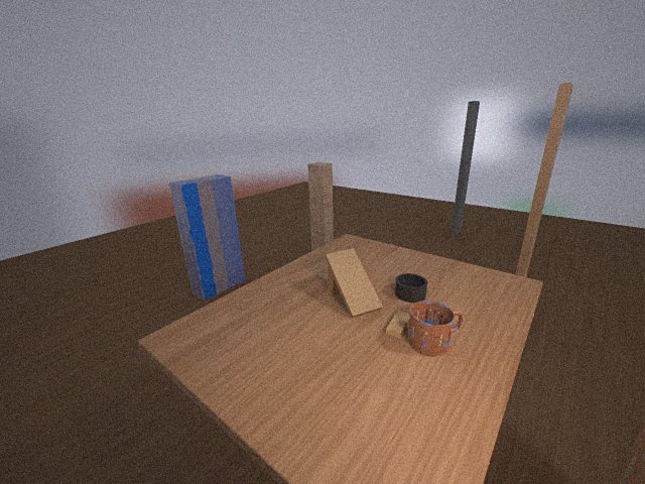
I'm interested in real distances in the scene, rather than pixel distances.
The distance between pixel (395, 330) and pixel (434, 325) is 4.8 in.
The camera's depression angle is 22°.
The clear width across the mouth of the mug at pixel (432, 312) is 3.7 in.
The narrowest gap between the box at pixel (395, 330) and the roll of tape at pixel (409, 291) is 3.2 in.
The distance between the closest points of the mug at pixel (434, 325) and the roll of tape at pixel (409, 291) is 5.0 in.
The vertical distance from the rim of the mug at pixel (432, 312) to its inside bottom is 3.4 in.
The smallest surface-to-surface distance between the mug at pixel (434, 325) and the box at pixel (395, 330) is 0.7 in.
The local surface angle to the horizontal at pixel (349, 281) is 35°.
